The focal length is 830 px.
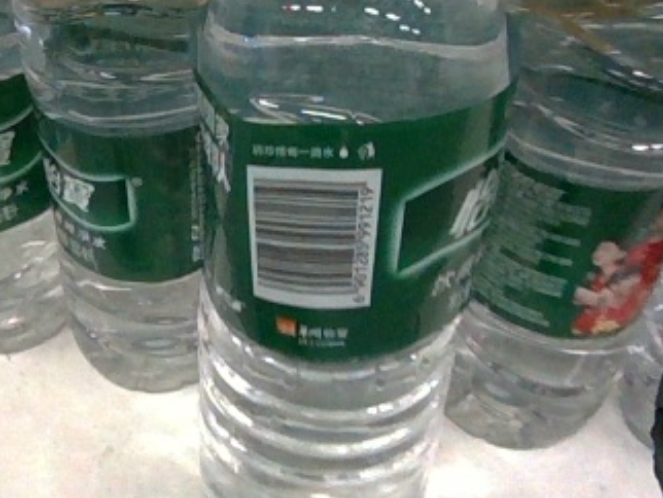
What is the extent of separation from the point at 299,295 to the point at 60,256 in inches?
5.65

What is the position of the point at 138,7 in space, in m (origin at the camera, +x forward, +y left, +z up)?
(0.198, 0.048, 0.060)

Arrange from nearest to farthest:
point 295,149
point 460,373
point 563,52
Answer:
point 295,149 → point 563,52 → point 460,373

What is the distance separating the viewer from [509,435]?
28.8 centimetres

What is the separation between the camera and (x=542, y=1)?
196mm

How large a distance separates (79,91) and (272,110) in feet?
0.319

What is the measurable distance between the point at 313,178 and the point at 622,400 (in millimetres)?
205

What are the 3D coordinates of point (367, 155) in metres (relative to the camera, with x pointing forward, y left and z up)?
(0.132, -0.005, 0.015)

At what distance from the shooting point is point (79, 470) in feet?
0.884

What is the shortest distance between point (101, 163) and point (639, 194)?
13.9 cm

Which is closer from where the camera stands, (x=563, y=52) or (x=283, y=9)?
(x=283, y=9)

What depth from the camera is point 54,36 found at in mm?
202

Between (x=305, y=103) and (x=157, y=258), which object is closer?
(x=305, y=103)

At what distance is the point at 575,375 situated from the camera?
0.263 m

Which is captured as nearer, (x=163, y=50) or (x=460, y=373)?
(x=163, y=50)

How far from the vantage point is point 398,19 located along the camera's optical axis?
0.134 meters

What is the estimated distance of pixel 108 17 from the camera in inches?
7.80

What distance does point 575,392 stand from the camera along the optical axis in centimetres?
27.1

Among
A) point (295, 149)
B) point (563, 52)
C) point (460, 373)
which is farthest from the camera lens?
point (460, 373)

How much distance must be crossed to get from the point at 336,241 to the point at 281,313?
21 mm

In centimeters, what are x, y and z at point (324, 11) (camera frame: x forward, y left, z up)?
(13.5, 0.1, 4.0)

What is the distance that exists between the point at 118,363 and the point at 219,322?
4.90 inches

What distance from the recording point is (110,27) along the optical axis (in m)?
0.199
